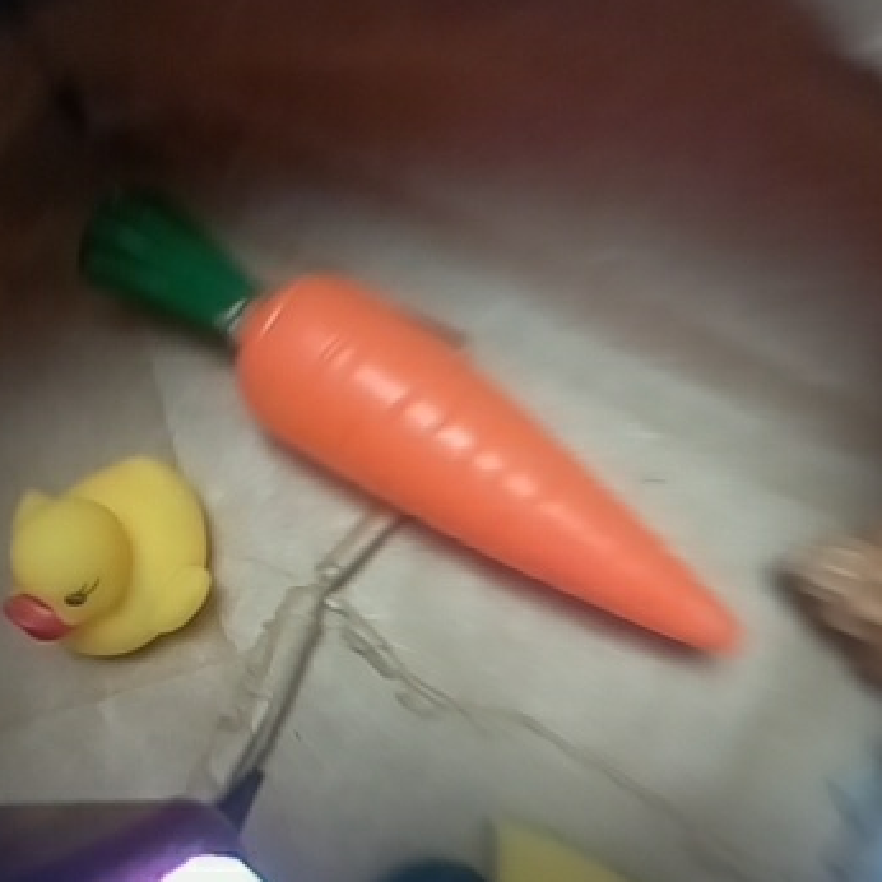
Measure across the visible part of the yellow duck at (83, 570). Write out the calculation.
Physical size ≈ 3.1 cm
Endpoints: (14, 594), (205, 530)
Apparent size = √((205 - 14)² + (594 - 530)²) = 201 px
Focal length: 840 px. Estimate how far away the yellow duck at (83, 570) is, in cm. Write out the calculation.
Depth = focal length × physical size / apparent size = 840 × 3.1 / 201 = 13.0 cm
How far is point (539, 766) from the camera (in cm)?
15.3
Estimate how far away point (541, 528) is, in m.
0.14
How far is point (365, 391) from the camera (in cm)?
13.9
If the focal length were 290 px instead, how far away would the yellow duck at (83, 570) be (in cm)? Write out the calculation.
Depth = focal length × physical size / apparent size = 290 × 3.1 / 201 = 4.5 cm
